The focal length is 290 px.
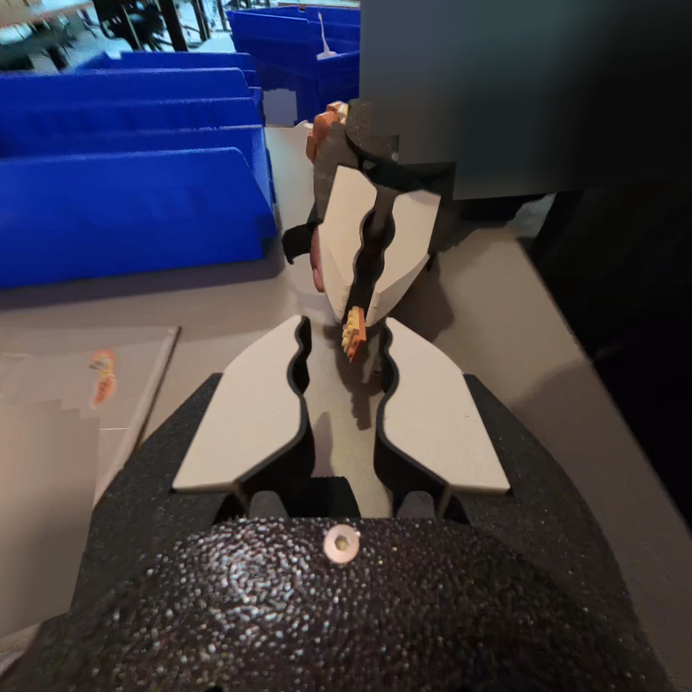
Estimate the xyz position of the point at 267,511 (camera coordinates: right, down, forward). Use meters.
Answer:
(-0.015, 0.032, 0.056)

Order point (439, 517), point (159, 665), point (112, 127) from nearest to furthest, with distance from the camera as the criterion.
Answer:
point (159, 665) → point (439, 517) → point (112, 127)

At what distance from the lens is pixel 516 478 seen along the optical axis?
0.063m

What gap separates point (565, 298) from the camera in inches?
10.11

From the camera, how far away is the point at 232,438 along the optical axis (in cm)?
7.1

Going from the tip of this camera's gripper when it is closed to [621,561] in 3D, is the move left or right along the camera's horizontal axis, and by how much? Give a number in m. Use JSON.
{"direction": "right", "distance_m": 0.143}

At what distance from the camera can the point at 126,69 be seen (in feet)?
1.771

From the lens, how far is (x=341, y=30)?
67.7cm

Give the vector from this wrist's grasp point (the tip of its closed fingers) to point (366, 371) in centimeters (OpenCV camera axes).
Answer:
(1.6, 3.0, 7.4)

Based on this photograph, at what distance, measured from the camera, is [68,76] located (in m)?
0.296

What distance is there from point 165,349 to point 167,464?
0.187 m

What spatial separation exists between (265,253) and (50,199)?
0.156m

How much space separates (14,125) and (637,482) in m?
0.633

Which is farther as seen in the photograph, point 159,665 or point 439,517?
point 439,517

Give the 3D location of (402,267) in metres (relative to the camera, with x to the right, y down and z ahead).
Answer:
(0.032, -0.044, 0.162)

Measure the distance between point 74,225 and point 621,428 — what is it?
16.49 inches

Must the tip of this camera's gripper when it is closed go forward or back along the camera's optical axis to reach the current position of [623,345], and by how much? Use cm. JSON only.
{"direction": "forward", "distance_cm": 6.1}

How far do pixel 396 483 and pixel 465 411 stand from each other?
2.7 centimetres

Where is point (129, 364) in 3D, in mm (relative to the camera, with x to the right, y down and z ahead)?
(-160, 14, 214)

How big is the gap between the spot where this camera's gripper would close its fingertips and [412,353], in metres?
0.050

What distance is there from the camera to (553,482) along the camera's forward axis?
0.205 ft

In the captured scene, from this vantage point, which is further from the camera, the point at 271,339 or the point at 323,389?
the point at 323,389

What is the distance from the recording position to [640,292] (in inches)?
7.56

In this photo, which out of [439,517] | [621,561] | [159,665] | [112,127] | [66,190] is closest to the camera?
[159,665]

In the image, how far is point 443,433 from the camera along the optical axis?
7.3 cm

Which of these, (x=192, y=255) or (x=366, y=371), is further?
(x=192, y=255)

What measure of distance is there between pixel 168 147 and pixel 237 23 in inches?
20.45
